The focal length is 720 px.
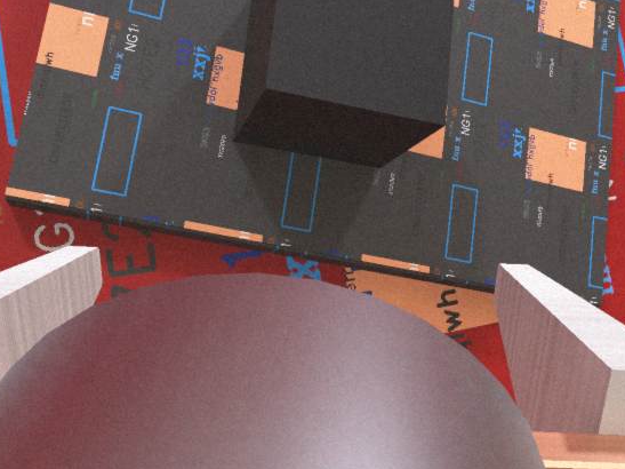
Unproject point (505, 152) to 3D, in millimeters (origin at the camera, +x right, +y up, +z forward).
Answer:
(68, 29, 250)

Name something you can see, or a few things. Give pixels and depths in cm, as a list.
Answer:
- book [417,215]: 23.7 cm
- cube [346,46]: 18.6 cm

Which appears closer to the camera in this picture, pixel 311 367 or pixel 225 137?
pixel 311 367

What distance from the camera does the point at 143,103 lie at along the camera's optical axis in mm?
219

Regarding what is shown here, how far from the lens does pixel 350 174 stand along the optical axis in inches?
9.18

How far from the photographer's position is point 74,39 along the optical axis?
21.6 centimetres

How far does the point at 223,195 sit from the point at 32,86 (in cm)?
6.2

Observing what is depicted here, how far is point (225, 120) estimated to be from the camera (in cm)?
22.5

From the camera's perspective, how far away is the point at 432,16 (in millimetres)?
194

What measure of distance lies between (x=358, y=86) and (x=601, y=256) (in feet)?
0.41

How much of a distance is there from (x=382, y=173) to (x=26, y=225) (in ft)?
0.36

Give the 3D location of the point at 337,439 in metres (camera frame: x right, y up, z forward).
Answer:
(0.002, -0.014, 0.049)

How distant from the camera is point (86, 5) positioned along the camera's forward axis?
0.717 ft

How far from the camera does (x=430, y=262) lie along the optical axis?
0.775 feet

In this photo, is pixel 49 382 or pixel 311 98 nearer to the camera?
pixel 49 382

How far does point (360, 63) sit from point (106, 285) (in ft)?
0.33

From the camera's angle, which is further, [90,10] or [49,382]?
[90,10]

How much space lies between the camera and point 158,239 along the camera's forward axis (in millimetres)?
226
